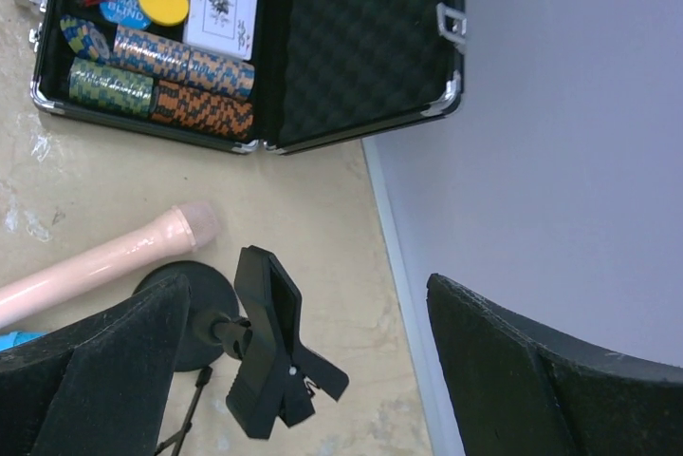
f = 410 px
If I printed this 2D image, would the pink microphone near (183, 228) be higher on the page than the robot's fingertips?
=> Yes.
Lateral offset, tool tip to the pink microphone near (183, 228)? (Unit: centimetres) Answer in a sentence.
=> The arm's lateral step to align the jaws with the pink microphone near (183, 228) is 11.6cm left.
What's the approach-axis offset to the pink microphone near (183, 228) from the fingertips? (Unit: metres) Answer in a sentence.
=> Projected onto the approach axis, the distance from the fingertips to the pink microphone near (183, 228) comes to 0.185m.
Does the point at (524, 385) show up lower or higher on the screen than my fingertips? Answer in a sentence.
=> In the frame, the point at (524, 385) appears lower than the fingertips.
